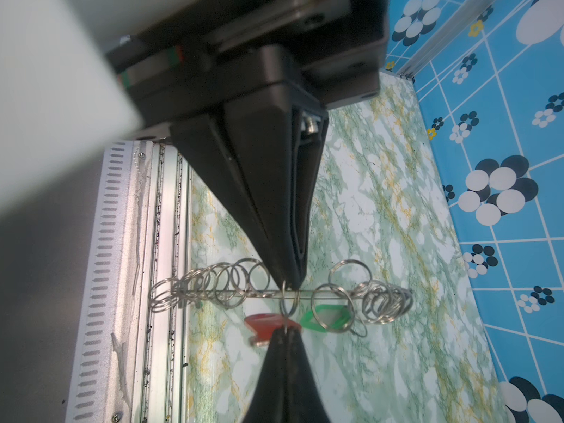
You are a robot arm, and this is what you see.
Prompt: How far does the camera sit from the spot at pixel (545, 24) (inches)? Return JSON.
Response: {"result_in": 21.3}

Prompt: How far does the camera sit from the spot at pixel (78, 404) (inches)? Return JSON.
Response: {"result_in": 11.9}

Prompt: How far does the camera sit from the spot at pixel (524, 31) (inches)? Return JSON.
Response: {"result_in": 22.6}

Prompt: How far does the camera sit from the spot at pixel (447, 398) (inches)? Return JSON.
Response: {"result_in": 20.1}

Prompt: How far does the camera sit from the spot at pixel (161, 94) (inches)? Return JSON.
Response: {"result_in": 3.2}

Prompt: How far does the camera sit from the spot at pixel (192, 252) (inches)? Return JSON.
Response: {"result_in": 15.8}

